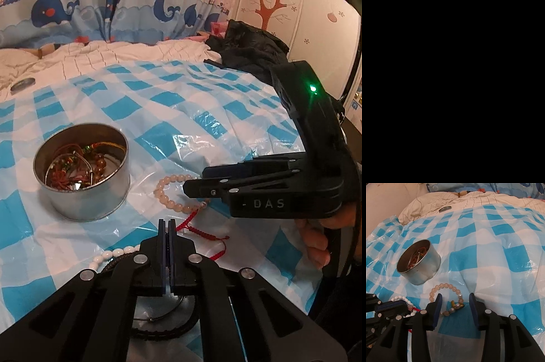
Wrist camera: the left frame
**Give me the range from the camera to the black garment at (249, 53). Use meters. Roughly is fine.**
0.62 m

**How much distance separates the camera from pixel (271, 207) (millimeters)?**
95 mm

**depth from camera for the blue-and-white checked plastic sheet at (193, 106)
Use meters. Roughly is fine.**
0.31 m

